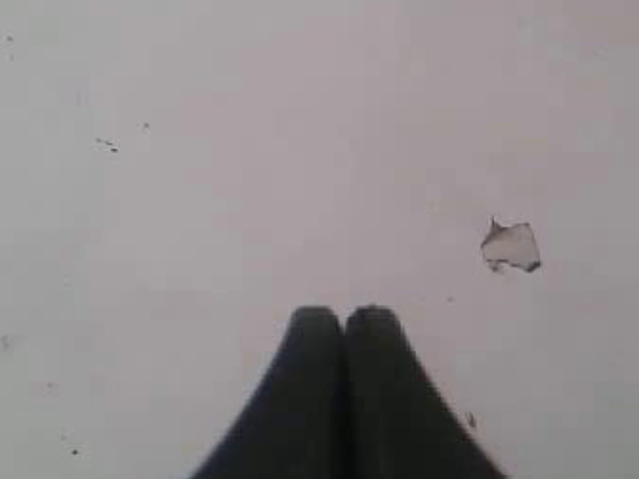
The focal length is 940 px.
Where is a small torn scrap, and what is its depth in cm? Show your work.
Pixel: (510, 245)
Opposite edges: (481, 245), (536, 245)
Apparent size = 536 - 481 = 55 px
Physical size ~ 2.0 cm
Depth = focal length * physical size / apparent size = 940 * 2.0 / 55 = 34.2 cm
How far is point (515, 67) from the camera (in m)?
0.392
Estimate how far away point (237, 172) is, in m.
0.322
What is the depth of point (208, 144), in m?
0.329
